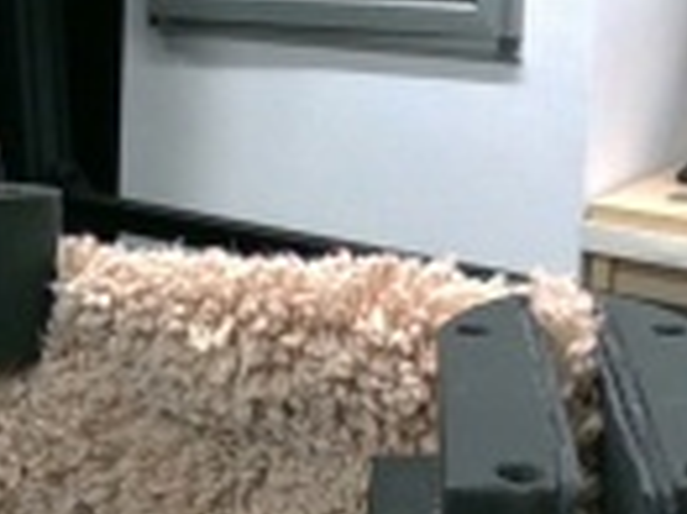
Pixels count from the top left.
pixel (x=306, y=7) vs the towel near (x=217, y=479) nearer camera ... The towel near (x=217, y=479)
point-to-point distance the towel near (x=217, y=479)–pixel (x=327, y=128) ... 1.52 meters
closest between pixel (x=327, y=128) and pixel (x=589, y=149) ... Pixel (x=589, y=149)
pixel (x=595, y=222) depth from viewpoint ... 1.45 meters
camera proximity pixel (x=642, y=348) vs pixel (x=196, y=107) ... Pixel (x=642, y=348)
